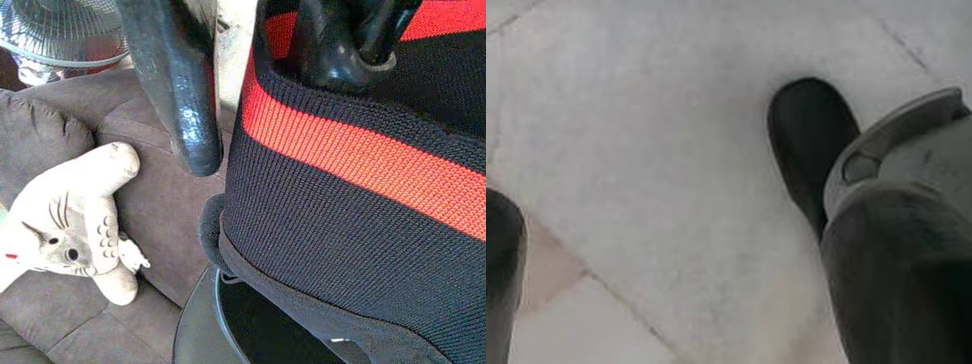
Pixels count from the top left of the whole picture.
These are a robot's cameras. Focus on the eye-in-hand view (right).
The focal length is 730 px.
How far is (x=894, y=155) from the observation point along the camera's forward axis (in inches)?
10.19

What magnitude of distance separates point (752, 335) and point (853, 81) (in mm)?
231

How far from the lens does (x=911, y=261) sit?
0.081 metres

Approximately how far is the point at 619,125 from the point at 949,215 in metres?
0.537

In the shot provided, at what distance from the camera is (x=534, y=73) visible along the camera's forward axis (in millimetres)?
601

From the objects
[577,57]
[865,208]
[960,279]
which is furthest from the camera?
[577,57]

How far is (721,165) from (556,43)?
17.2 centimetres

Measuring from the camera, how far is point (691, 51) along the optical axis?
60.5cm

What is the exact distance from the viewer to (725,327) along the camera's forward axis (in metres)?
0.642

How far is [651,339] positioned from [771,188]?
0.170m

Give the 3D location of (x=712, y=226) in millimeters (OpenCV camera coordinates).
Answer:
(-14, 38, 628)

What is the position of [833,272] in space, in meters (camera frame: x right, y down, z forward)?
(0.014, 0.013, 0.104)

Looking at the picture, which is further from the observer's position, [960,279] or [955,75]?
[955,75]

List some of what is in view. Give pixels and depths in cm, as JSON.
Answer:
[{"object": "marble floor", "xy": [637, 31], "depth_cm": 60.1}]

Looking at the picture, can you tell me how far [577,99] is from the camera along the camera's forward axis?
60.7 cm

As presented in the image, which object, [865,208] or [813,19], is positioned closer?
[865,208]

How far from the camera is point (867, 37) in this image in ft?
2.002

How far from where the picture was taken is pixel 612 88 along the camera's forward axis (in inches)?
23.88
